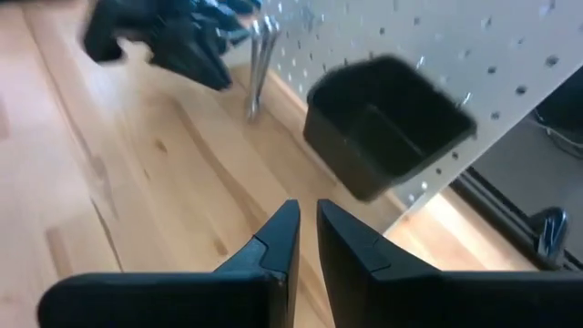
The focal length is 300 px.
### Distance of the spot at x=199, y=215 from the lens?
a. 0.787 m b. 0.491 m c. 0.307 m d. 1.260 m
c

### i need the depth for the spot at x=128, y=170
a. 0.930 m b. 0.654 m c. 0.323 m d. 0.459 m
c

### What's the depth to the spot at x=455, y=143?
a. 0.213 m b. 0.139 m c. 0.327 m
a

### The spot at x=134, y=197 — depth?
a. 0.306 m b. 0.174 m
a

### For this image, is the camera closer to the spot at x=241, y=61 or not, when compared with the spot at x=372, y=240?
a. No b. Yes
a

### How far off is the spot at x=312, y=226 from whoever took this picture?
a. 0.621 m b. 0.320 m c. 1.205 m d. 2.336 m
b

